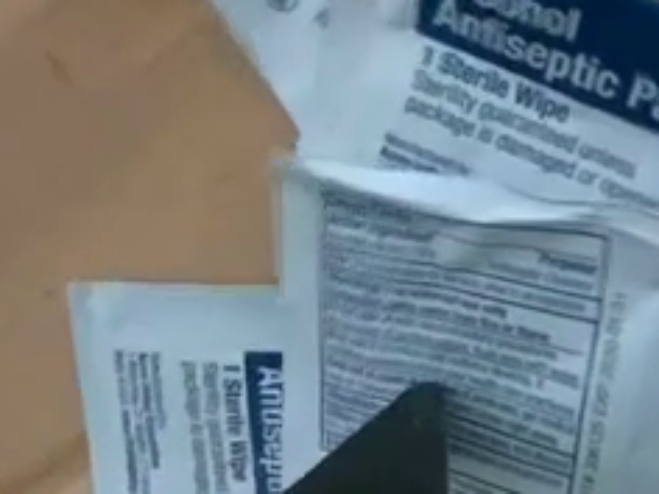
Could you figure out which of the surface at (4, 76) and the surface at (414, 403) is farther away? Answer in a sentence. The surface at (4, 76) sits farther back.
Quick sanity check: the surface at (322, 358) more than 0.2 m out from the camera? No.
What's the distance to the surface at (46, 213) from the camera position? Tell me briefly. Roughly 0.124 m from the viewpoint.
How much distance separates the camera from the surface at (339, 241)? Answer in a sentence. It's 0.108 m away.
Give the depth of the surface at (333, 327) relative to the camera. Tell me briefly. Close to 0.112 m.
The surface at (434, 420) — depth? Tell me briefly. Estimated at 0.096 m.
